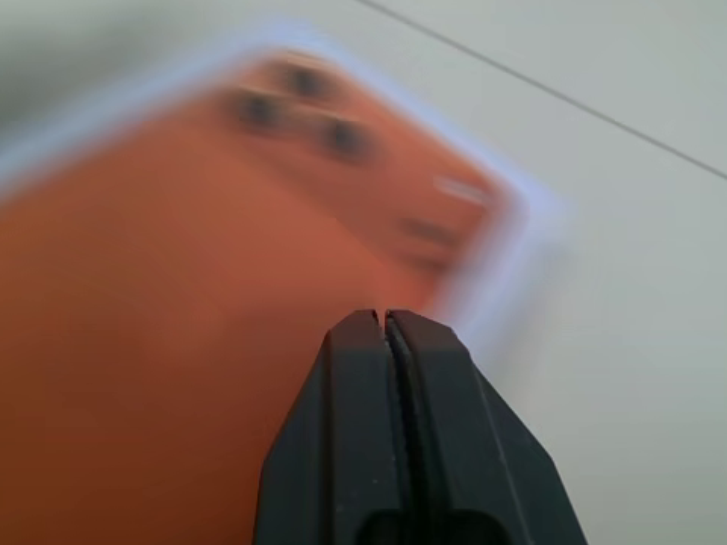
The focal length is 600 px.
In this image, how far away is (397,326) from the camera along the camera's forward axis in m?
0.086

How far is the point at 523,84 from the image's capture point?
0.882 ft

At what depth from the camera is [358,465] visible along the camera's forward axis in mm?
61

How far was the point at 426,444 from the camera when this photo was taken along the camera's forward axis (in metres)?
0.065

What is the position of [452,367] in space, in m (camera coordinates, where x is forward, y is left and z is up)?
(0.074, -0.011, -0.012)

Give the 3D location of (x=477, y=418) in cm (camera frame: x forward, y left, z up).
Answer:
(6.8, -1.3, -1.7)

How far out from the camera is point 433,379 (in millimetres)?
72

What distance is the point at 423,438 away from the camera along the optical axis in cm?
6.6

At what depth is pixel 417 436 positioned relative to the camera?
0.067m

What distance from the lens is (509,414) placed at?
7.1 cm

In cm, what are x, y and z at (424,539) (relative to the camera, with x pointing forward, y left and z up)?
(6.1, -0.6, -2.8)

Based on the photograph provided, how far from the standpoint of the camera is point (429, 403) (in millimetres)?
68
